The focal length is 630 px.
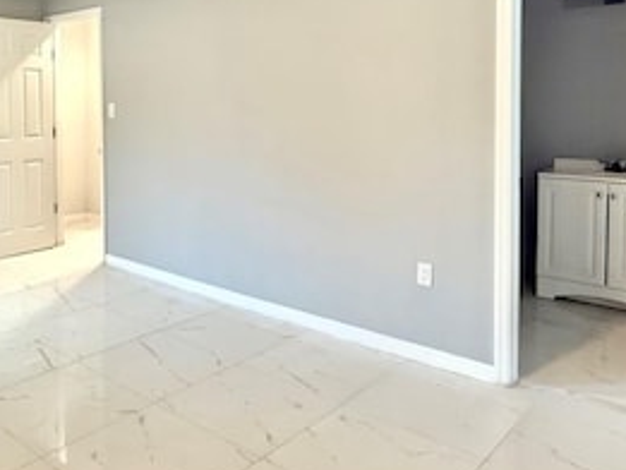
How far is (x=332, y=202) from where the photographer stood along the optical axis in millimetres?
3713

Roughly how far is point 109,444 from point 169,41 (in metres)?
2.70

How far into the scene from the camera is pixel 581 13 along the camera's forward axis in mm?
4654

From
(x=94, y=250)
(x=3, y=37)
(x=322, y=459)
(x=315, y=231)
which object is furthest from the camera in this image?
(x=94, y=250)

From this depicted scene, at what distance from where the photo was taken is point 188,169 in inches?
169

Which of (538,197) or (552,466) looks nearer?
(552,466)

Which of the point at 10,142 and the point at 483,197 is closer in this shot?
the point at 483,197

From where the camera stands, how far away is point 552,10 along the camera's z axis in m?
4.71

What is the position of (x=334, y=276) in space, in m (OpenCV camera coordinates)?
(0.08, 0.20, 3.78)

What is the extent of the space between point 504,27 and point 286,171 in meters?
1.42

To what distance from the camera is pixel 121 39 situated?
439 centimetres

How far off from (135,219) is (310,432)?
2476 millimetres

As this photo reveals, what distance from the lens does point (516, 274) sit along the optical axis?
333cm

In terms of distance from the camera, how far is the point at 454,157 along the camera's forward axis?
10.8ft

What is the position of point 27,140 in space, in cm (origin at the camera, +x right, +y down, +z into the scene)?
(-241, -79, 495)

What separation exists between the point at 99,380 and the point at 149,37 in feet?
7.95

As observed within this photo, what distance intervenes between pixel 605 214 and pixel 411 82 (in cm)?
179

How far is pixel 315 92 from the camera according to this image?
11.8 ft

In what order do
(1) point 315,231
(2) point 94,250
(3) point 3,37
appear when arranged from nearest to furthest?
(1) point 315,231 < (3) point 3,37 < (2) point 94,250

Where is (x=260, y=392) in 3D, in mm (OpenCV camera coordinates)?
(-276, 686, 3074)

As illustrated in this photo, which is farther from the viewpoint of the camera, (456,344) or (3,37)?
(3,37)

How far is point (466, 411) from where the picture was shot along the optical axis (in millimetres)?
3100

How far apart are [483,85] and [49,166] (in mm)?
3701
